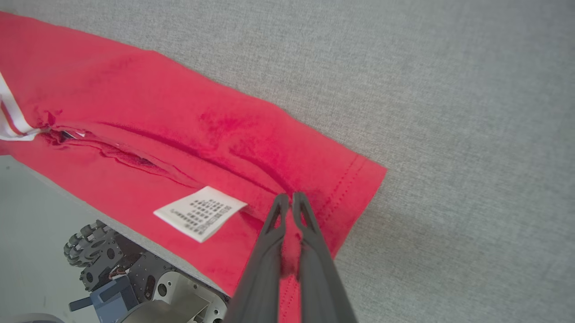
In this picture, how far from the camera is the spot at (178, 80)?
A) 14.4 centimeters
B) 30.8 centimeters
A
what is distance of the spot at (500, 89) to the camera
A) 10.3 centimeters
B) 18.9 centimeters
C) 5.7 centimeters
A
If you measured from the camera, would the spot at (225, 66) or the spot at (519, 86) be closer?
A) the spot at (519, 86)
B) the spot at (225, 66)
A
Range to the spot at (289, 160)?
A) 7.1 centimeters
B) 4.0 centimeters
C) 2.3 centimeters
D) 12.7 centimeters
D
The spot at (409, 87): less than 9 centimeters from camera?
A) No
B) Yes
A
